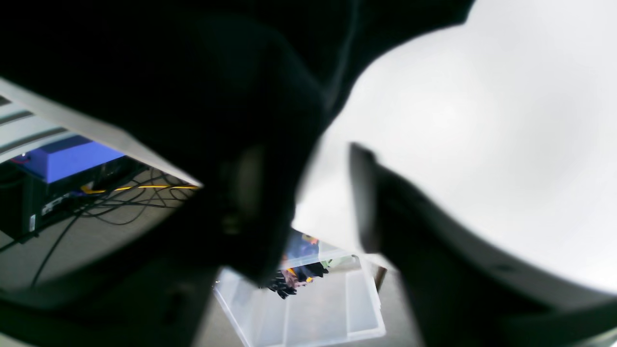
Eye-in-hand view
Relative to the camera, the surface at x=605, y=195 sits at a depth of 0.160 meters.
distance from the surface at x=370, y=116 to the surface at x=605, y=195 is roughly 0.156 meters
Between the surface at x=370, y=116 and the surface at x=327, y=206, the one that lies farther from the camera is the surface at x=327, y=206.
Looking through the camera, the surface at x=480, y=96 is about 0.140 meters away.
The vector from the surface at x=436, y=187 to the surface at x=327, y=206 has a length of 0.068 meters.
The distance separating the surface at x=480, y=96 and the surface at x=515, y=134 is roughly 0.032 meters.
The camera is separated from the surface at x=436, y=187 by 0.162 meters.
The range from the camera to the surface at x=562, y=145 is 0.149 meters.
